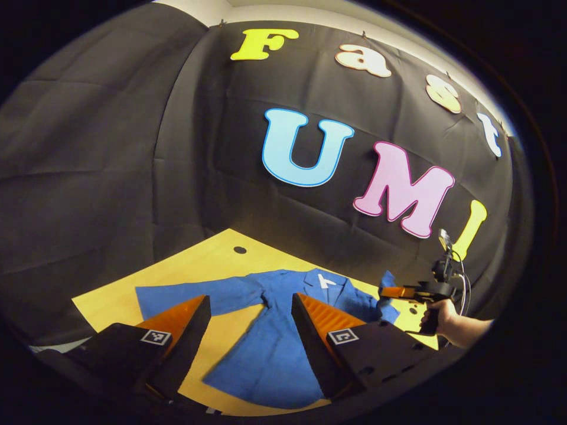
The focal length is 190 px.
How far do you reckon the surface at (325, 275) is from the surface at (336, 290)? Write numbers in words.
Seven centimetres.
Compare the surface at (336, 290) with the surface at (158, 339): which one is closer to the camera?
The surface at (158, 339).
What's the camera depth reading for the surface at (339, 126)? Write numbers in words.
Fifty-one centimetres.
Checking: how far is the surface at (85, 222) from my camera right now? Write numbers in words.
Thirty-eight centimetres.
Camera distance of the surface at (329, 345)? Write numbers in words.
Six centimetres.
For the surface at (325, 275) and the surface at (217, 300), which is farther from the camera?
The surface at (325, 275).
